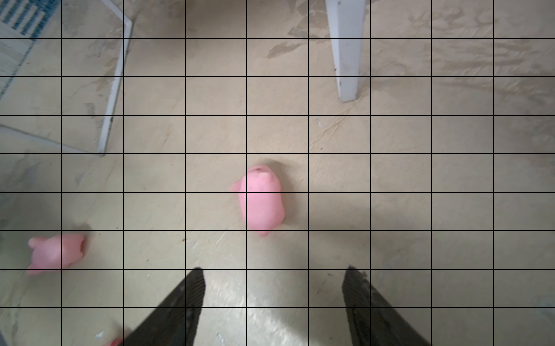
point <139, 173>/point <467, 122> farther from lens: Point <139, 173>.
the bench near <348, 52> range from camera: 4.3 inches.
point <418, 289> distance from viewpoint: 4.4 inches.
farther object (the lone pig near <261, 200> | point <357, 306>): The lone pig near <261, 200>.
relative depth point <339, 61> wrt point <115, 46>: -7.1 inches.
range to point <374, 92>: 5.8 inches.
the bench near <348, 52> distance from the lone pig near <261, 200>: 3.8 inches.
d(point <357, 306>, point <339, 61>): 4.7 inches.
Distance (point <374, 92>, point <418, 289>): 4.9 inches.
